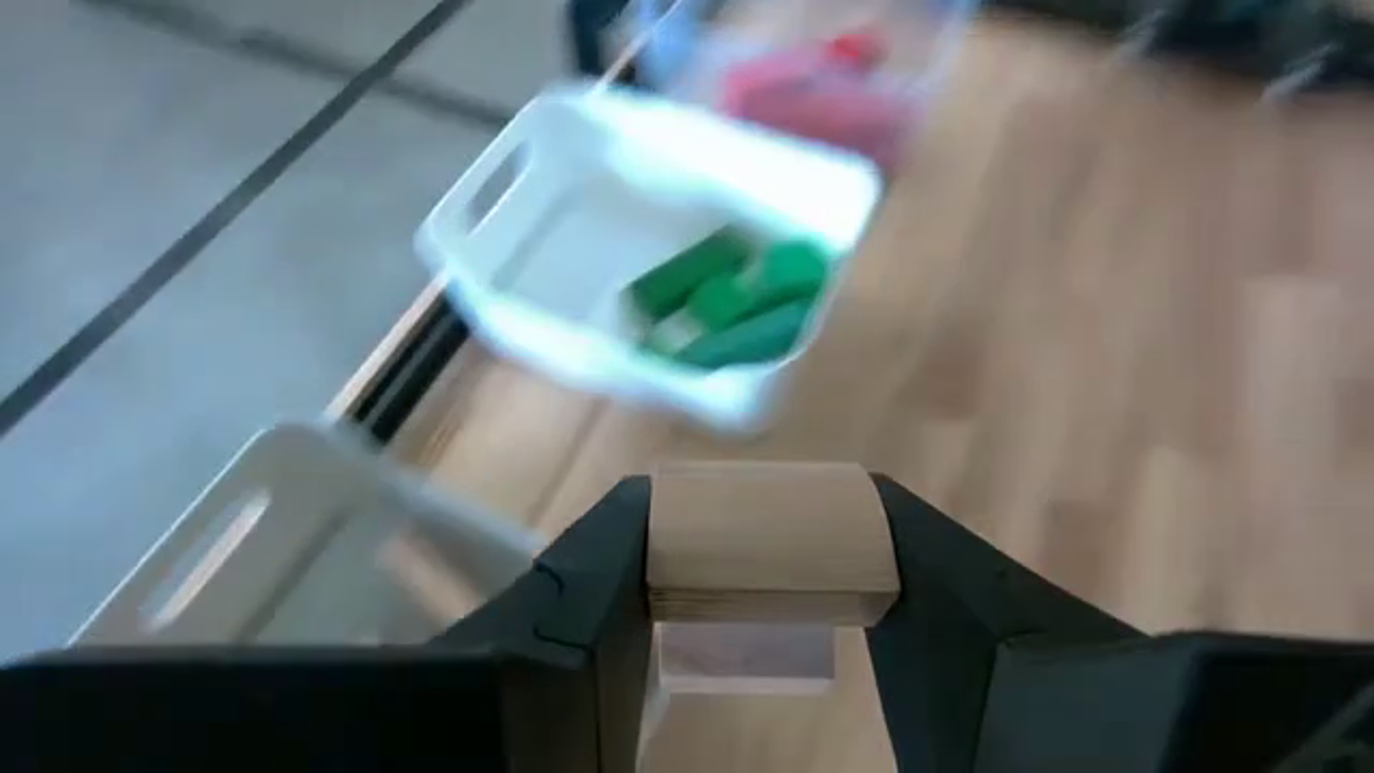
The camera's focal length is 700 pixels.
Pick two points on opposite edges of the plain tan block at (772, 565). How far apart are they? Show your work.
True size: about 2.2 cm
Endpoints: (772, 622), (774, 465)
Apparent size = sqrt((774 - 772)^2 + (622 - 465)^2) = 157 px
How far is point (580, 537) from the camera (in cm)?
8.2
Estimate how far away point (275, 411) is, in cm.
138.4
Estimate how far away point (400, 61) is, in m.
2.02
